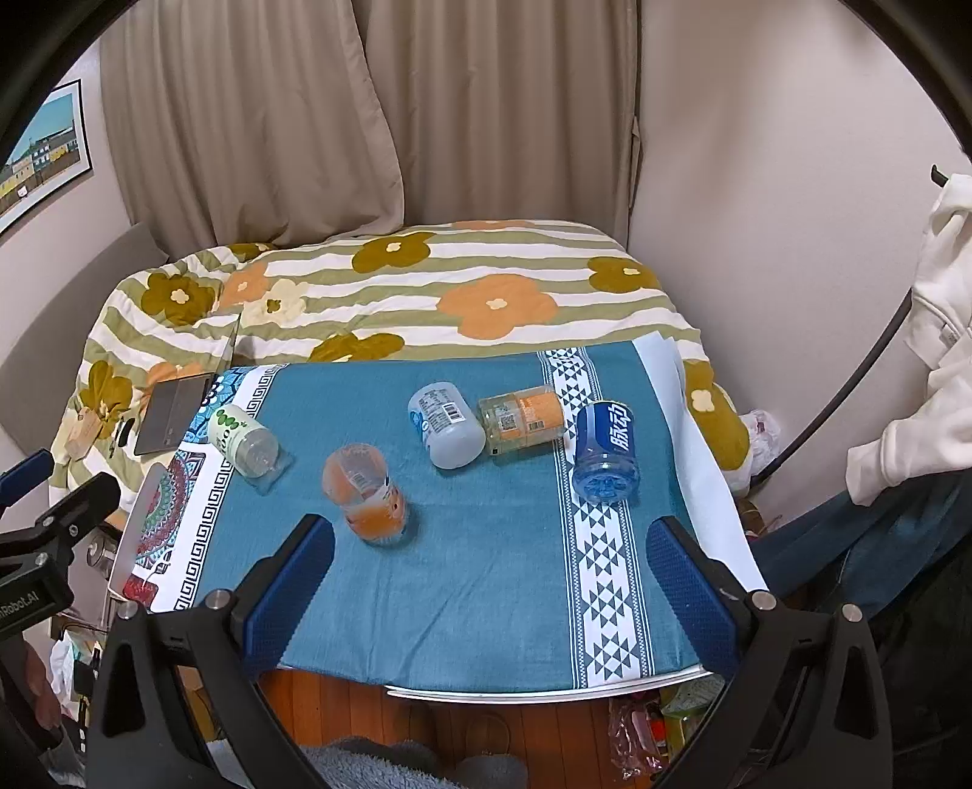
[request] If this photo were rotated a full 360 degrees, would the green-and-white cup at (243,440) end up to the right or left of the blue cup at (605,450)?
1. left
2. right
[reply] 1
[request] Which sits closer to the frame's left border: the blue cup at (605,450) or the orange cup at (365,492)?
1. the blue cup
2. the orange cup
[reply] 2
